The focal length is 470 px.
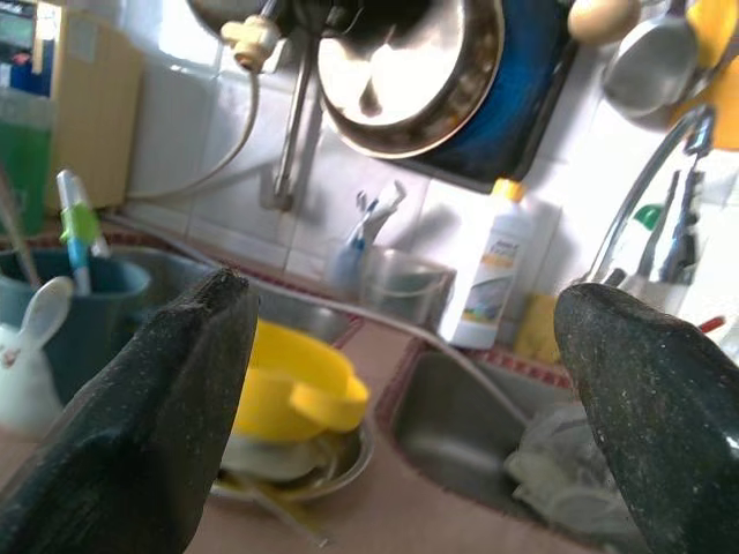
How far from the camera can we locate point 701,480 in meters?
0.06

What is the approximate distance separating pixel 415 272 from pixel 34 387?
17.38 inches

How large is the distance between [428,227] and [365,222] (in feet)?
0.37

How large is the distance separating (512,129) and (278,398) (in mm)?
498

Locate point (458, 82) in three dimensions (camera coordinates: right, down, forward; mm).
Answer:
(112, -237, 583)

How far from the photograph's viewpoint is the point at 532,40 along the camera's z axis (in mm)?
582

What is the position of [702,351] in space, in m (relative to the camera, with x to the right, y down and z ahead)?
(0.048, 0.012, 0.067)

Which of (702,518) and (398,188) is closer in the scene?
(702,518)

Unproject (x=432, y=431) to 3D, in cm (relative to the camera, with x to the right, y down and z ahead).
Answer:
(8.7, 22.1, 64.4)

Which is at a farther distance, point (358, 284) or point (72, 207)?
point (358, 284)

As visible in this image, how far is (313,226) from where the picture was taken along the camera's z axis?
75.1cm

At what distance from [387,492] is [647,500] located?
256 mm

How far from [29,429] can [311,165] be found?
1.804ft

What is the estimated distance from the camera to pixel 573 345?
97 millimetres

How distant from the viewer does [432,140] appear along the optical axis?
2.048 ft

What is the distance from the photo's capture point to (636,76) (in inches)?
21.79

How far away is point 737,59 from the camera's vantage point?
0.55 metres

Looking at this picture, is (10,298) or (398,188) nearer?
(10,298)

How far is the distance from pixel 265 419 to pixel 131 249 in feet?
1.79

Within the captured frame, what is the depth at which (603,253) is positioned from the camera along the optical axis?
0.63 meters

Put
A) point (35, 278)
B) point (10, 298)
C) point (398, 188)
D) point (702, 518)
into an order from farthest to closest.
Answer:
point (398, 188)
point (35, 278)
point (10, 298)
point (702, 518)

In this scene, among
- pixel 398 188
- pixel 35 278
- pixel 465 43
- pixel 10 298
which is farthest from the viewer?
pixel 398 188

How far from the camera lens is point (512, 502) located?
1.938 feet
